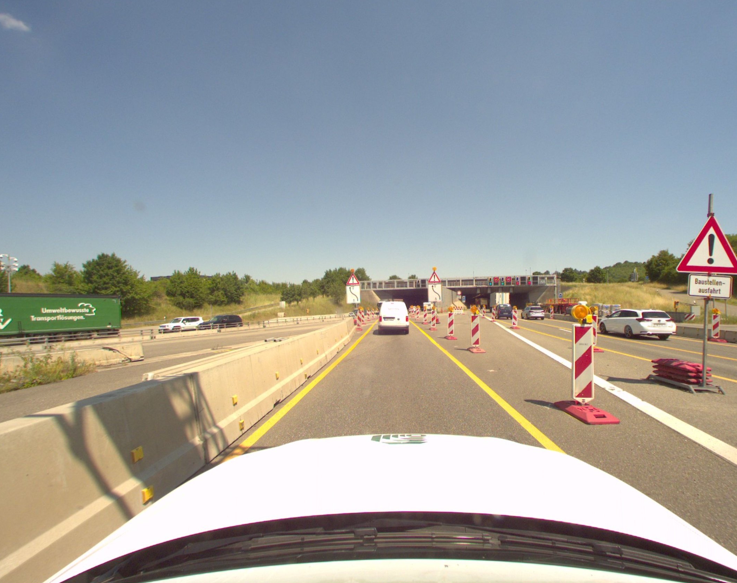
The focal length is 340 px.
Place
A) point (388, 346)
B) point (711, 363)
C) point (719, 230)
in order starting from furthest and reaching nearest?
point (388, 346), point (711, 363), point (719, 230)

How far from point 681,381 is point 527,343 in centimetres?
768

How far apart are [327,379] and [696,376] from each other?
813 cm

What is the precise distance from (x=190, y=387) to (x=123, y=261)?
218 feet

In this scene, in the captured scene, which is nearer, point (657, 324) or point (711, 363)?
point (711, 363)

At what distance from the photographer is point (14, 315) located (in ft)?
93.1

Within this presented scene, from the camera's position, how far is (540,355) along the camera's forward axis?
400 inches

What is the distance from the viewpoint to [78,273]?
54400mm

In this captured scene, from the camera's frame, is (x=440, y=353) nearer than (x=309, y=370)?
No

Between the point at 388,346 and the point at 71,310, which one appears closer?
the point at 388,346

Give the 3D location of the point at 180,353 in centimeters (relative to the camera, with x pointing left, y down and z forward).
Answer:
(677, 224, 1275)

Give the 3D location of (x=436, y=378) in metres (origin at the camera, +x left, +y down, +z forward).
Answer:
(-1.51, 1.86, 7.16)

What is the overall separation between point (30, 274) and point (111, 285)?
49.3 ft

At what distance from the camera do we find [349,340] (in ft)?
49.0

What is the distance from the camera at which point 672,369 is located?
6.00 metres

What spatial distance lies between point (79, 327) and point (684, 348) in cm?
4228

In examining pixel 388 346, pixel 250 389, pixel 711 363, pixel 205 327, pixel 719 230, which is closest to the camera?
pixel 250 389

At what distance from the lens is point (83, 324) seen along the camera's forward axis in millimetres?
32147

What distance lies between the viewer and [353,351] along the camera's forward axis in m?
12.0

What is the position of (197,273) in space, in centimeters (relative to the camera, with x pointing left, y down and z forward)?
(3497, -366, 7329)

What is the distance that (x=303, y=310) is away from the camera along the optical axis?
77.0 metres

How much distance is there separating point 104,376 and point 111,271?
5479cm

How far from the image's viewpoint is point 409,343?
560 inches
